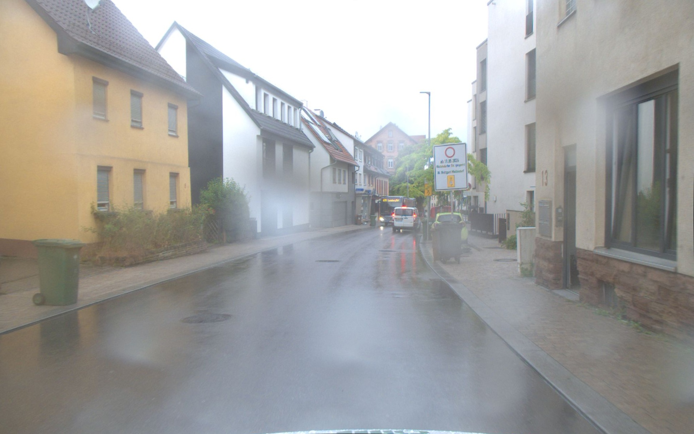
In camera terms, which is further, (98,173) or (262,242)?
(262,242)

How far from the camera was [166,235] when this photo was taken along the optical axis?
19254 millimetres

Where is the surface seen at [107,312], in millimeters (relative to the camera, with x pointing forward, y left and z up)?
(16552, 6966, -2683)

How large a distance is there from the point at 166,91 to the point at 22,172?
6445 millimetres

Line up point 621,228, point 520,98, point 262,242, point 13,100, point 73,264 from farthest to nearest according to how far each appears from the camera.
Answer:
point 520,98 > point 262,242 > point 13,100 > point 73,264 > point 621,228

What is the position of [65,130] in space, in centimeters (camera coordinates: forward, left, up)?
(1592, 784, 217)

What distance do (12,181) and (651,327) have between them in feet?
52.5

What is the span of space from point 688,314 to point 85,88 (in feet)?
50.7

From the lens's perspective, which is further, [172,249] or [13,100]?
[172,249]

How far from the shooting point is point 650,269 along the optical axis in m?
7.54

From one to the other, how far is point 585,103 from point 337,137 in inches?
2096

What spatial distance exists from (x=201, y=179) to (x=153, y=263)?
586 inches

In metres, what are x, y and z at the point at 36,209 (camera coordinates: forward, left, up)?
(16.06, 8.70, 0.09)

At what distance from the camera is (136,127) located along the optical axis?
18949 mm

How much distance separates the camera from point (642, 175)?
325 inches

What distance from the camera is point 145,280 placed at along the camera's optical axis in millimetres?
13549

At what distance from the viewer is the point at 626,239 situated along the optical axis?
29.6 feet

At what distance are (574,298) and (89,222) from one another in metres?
12.9

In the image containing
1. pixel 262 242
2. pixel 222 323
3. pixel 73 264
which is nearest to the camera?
pixel 222 323

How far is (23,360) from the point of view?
52.0 feet

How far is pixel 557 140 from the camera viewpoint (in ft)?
36.6

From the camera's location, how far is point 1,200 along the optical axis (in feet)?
53.1

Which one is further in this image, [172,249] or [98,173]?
[172,249]
